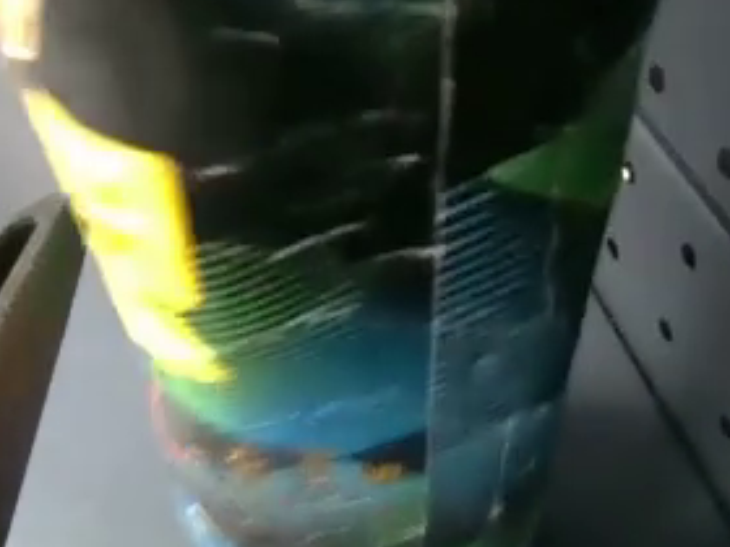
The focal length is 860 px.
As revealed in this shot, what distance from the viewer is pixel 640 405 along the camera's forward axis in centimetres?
20.4

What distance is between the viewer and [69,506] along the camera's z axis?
0.198m

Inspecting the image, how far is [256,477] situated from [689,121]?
0.367 feet

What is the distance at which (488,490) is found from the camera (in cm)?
10.1

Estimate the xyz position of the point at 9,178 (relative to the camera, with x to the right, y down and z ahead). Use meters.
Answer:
(-0.113, -0.030, 0.268)

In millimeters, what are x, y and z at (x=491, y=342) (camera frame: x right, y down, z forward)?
(12, 6, 81)

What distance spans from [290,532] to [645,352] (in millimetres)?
128

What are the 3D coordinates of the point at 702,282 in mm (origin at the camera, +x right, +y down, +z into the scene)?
(68, 2, 172)

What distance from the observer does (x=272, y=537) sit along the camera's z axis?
10.3 centimetres

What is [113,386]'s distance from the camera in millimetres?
218

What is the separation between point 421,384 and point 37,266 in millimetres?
50

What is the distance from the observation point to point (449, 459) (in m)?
0.093

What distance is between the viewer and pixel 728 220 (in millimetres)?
156

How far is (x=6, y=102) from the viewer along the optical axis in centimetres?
29.5

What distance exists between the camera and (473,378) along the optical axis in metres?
0.084

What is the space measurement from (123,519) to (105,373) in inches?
1.61
